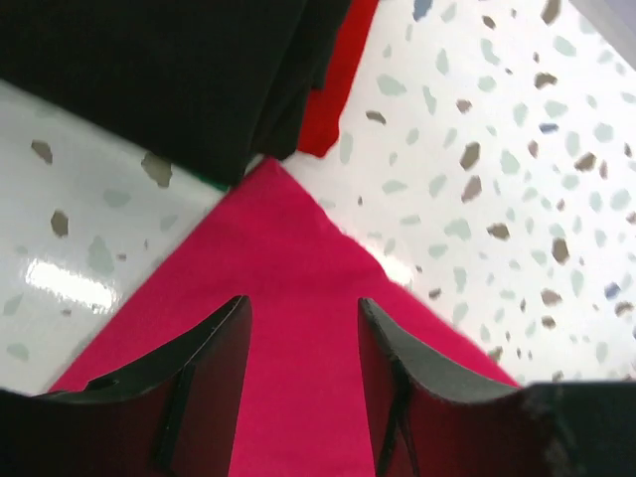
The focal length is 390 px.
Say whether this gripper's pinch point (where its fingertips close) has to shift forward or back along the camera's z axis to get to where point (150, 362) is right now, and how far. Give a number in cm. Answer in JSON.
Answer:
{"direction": "back", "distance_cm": 6.3}

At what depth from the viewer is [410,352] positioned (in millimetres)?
92

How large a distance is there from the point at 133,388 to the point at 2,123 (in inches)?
7.79

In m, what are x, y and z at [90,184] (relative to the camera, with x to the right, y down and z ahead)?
(-0.125, -0.031, 0.206)

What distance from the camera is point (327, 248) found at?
24.7cm

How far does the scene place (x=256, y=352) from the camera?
24.4 cm

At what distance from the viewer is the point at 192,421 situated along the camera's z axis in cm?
8.1

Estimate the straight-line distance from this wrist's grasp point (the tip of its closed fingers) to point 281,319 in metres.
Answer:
0.102

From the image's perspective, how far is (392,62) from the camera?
0.798ft

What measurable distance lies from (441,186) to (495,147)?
5.0 cm

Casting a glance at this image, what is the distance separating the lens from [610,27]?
0.939 feet

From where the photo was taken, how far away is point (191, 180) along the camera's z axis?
0.723ft

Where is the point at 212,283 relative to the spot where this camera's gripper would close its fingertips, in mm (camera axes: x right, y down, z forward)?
(-58, 0, 81)

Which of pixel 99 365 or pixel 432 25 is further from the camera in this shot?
pixel 432 25

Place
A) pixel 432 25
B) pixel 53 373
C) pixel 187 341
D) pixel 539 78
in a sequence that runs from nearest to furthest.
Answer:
pixel 187 341 → pixel 53 373 → pixel 432 25 → pixel 539 78

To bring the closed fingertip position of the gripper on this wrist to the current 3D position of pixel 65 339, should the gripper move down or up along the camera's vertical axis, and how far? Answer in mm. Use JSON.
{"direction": "down", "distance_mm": 30}

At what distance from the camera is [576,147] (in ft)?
0.961

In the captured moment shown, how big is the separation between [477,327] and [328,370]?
0.389 ft

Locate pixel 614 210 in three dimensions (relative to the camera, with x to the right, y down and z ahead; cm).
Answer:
(23.7, -2.6, 31.2)

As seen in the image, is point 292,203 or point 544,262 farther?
point 544,262

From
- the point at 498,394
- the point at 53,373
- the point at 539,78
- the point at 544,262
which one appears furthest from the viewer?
the point at 544,262

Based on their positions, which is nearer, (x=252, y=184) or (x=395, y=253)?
(x=252, y=184)

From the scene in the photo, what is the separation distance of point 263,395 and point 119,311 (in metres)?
0.102

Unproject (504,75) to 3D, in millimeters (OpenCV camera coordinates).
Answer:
(125, -116, 267)

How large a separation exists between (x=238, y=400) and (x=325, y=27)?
0.137m

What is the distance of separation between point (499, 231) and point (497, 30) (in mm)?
138

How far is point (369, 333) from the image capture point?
112mm
